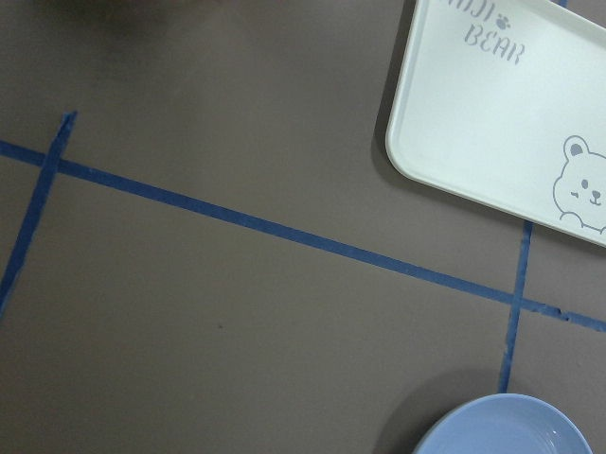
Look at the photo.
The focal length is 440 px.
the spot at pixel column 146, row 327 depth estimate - 12.5 in
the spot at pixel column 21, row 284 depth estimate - 11.8 in
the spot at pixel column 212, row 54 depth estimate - 13.8 in
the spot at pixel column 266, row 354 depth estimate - 13.3 in
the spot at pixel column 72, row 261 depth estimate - 12.2 in
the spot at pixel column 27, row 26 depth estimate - 12.5 in
